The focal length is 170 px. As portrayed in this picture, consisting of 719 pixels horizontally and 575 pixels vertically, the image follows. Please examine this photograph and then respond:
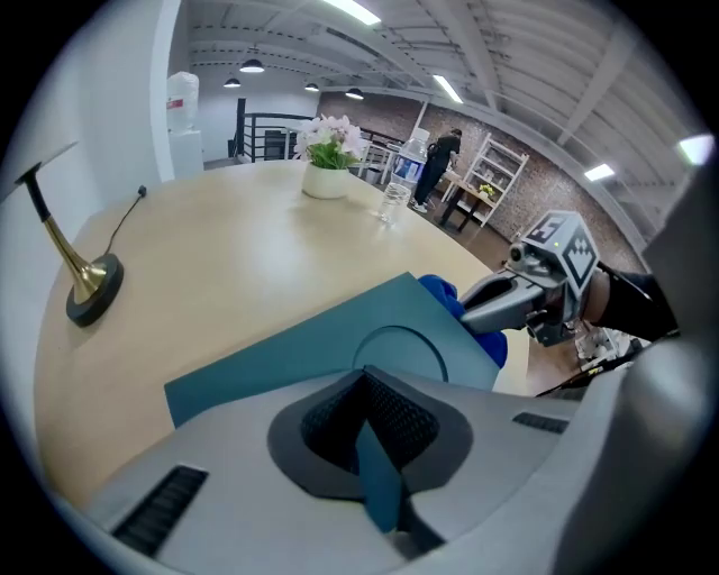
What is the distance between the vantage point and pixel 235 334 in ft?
0.524

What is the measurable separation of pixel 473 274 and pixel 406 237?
7.71 inches

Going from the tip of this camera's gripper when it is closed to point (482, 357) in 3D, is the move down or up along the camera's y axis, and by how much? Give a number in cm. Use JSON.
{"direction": "down", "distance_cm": 2.3}

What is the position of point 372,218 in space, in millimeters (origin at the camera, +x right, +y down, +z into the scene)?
(28, -167, 417)

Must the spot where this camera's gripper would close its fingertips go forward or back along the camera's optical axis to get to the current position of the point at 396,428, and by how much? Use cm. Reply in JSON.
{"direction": "back", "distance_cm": 3.8}

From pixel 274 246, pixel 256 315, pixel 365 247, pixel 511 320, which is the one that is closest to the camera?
pixel 511 320

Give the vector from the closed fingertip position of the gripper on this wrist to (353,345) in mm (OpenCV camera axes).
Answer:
(-14, -6, 16)

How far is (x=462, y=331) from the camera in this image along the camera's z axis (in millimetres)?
158

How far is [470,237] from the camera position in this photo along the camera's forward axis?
2.884m

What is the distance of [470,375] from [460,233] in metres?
3.377

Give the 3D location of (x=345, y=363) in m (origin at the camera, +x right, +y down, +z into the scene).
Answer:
(-0.012, 0.061, 0.122)

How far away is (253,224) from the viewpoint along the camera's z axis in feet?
0.932

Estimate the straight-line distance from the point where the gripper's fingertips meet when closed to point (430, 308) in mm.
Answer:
90

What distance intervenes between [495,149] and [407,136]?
2399 mm

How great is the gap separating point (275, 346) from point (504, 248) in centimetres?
478.1

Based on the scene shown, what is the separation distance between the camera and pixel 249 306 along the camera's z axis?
186mm

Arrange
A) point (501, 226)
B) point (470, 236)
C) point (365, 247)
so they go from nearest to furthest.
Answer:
1. point (365, 247)
2. point (470, 236)
3. point (501, 226)

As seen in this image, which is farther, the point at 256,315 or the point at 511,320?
the point at 256,315

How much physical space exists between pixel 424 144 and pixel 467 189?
2596mm

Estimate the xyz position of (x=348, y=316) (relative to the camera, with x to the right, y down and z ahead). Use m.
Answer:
(-0.010, 0.027, 0.138)

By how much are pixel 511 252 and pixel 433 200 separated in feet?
14.288

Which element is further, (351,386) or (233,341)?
(233,341)

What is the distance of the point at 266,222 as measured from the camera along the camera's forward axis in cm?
29.7

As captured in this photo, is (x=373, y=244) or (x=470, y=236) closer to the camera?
(x=373, y=244)

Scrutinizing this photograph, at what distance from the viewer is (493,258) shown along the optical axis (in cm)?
261.7

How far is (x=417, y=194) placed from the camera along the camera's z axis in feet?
9.019

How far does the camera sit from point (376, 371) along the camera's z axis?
0.098m
